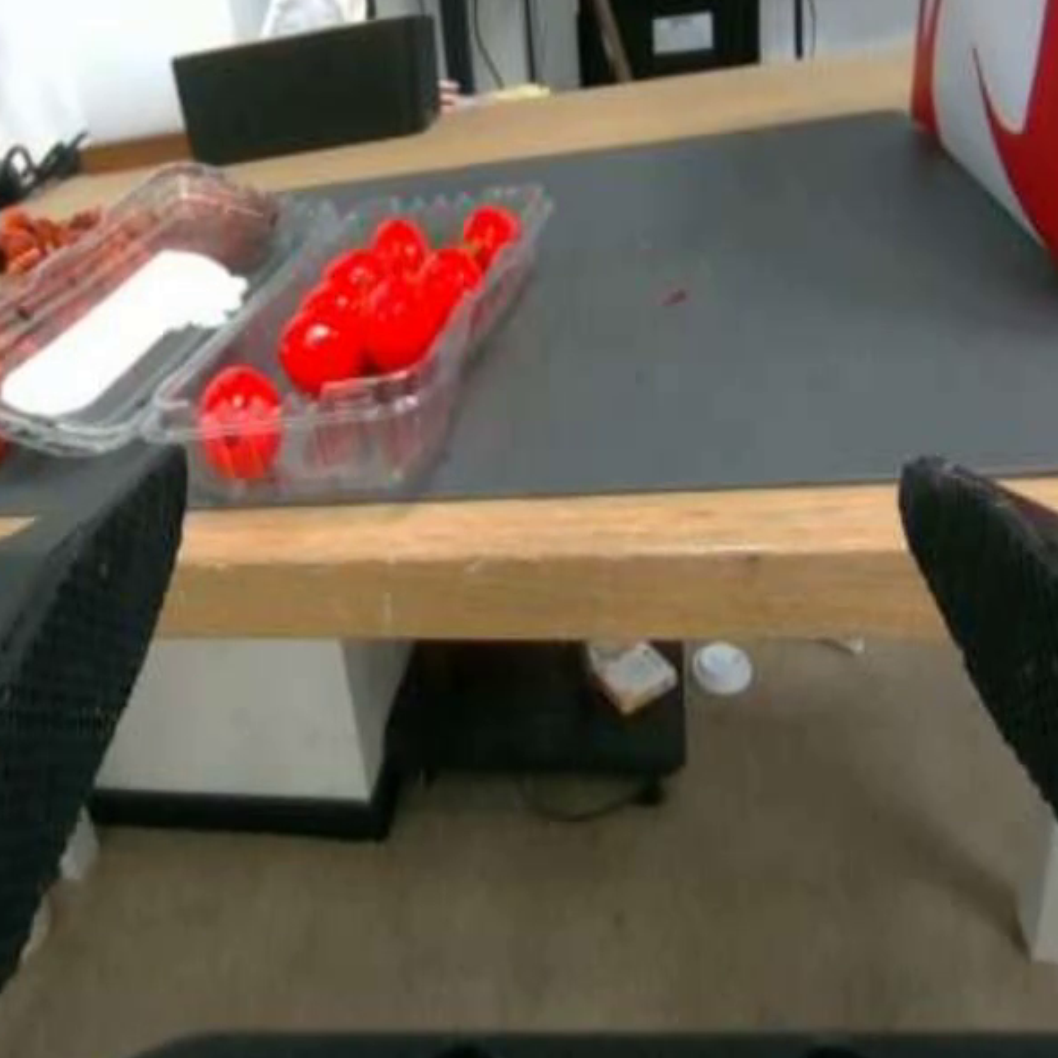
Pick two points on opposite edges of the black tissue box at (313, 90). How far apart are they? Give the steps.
Real size ≈ 23.6 cm
Opposite edges: (186, 113), (436, 69)
Size in the image = √((436 - 186)² + (113 - 69)²) = 254 px
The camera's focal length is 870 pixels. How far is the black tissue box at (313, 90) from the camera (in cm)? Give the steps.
Depth = focal length × real size / size in the image = 870 × 23.6 / 254 = 80.8 cm
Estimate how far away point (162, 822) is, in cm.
129.8
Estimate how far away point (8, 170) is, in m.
0.855
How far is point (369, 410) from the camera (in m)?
0.258
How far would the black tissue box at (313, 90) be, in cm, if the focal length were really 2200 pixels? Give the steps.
Depth = focal length × real size / size in the image = 2200 × 23.6 / 254 = 204.4 cm
